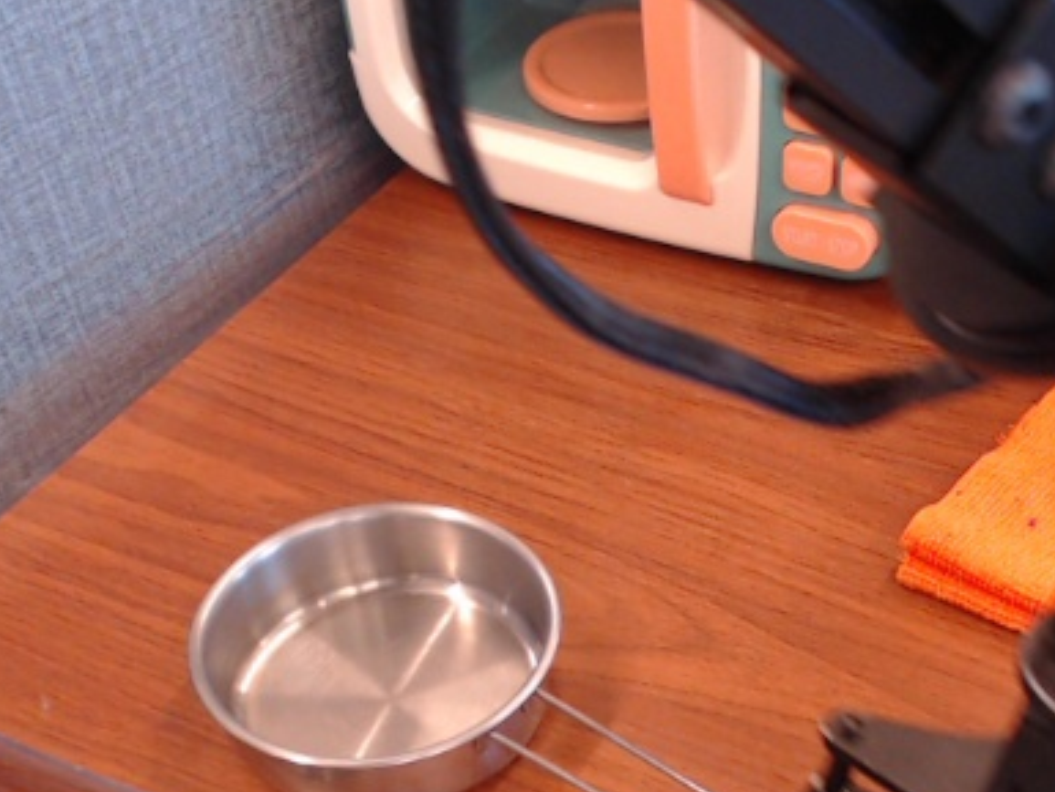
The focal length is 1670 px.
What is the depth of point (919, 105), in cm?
16.8
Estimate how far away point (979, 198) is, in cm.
17.5
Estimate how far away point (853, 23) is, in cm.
15.7
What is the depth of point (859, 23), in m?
0.16
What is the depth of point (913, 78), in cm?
16.5
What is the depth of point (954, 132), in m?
0.17
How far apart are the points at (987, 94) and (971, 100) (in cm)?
0.2
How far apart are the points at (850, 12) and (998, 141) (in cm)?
2.4
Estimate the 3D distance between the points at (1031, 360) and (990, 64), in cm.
4.2
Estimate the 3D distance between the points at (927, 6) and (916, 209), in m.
0.02
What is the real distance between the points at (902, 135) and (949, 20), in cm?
1.2
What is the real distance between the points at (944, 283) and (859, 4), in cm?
5.2
